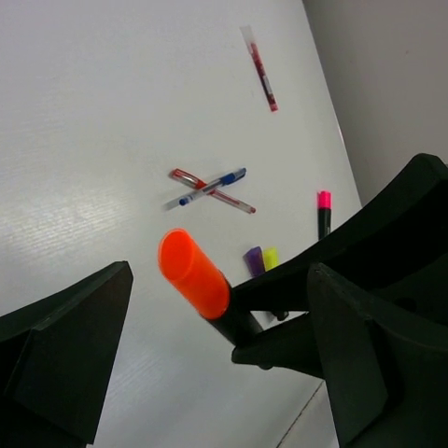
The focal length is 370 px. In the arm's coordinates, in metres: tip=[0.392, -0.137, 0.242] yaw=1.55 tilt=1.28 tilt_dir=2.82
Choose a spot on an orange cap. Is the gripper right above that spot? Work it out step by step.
Orange cap: at (193, 273)
Spot straight below the gripper: (215, 270)
Gap right in the image ≈ -0.017 m
Gap up in the image ≈ -0.003 m
Image right, in the arm's axes = (cos(yaw), sin(yaw)) = (cos(1.55), sin(1.55)) = (0.021, 1.000)
Image up, in the arm's axes = (-sin(yaw), cos(yaw)) = (-1.000, 0.021)
Move = gap right × image right + gap up × image up = -0.017 × (0.021, 1.000) + (-0.003) × (-1.000, 0.021) = (0.003, -0.017) m
New position = tip + move = (0.392, -0.137) + (0.003, -0.017) = (0.395, -0.154) m
Length of the move = √(0.003² + (-0.017)²) = 0.017 m
Lined up (within 0.02 m)? 0.017 < 0.02, so yes
